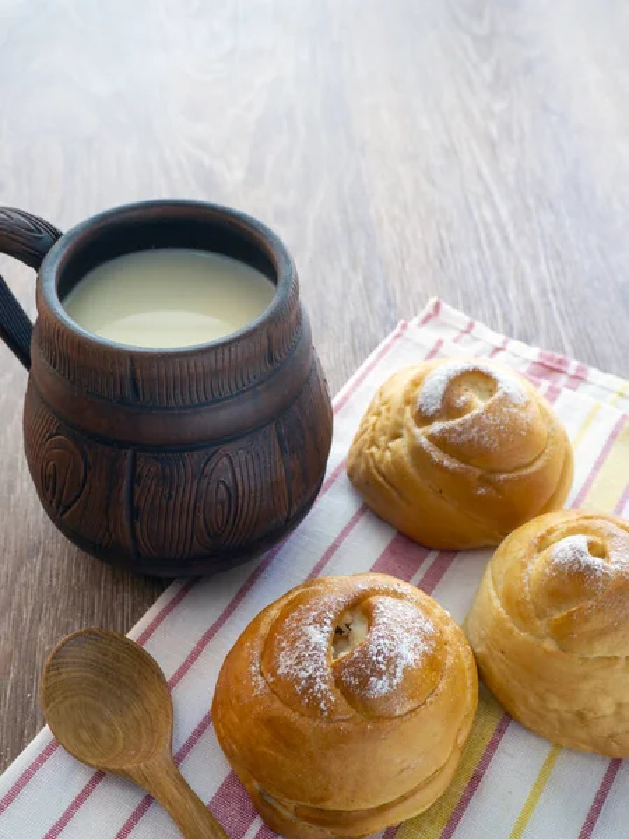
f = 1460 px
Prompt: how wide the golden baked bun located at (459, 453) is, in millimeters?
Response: 78 millimeters

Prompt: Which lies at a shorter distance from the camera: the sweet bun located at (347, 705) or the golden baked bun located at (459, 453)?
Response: The sweet bun

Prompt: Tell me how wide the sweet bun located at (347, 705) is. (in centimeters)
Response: 8.3 centimeters

